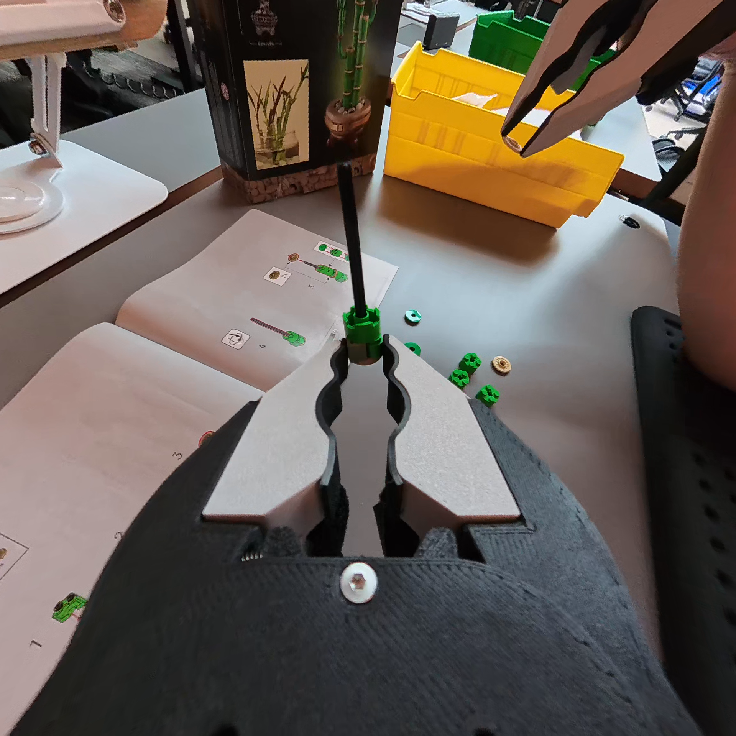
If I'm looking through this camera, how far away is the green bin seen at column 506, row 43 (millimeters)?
The camera is 571 mm from the green bin seen at column 506, row 43.
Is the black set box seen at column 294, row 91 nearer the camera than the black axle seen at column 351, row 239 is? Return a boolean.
false
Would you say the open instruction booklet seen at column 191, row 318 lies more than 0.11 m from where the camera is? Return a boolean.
true
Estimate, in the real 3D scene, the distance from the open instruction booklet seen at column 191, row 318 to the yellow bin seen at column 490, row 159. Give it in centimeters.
It comes to 39.6 cm.
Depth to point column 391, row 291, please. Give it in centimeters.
Roughly 31.3 cm from the viewpoint.
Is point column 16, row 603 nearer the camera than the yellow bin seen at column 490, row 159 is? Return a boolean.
true
